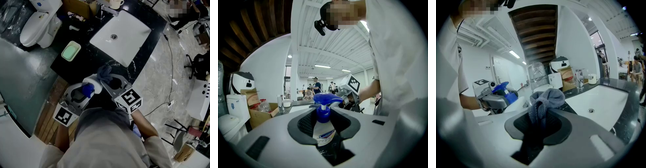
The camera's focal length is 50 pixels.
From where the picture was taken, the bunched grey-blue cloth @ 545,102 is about 0.08 m away.
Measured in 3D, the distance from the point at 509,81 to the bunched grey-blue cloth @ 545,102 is 2.89 m.
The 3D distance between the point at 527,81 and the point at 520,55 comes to 2.81 m.
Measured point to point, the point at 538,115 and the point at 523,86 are 4.44 m apart.
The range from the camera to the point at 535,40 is 1.40 m.
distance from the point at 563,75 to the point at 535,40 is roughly 1.49 m
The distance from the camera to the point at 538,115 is 0.08 m.
